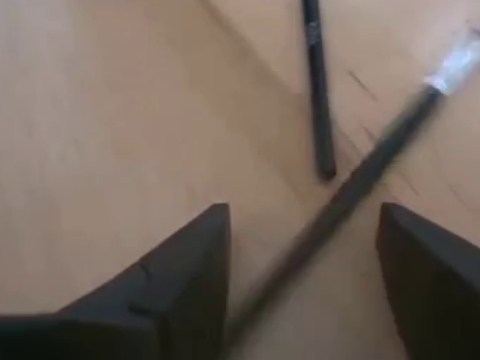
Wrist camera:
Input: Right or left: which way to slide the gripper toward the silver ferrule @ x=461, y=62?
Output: Right.
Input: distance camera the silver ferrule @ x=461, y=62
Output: 149 millimeters.
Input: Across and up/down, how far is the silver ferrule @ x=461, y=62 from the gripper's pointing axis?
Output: Right by 53 millimeters and up by 30 millimeters.
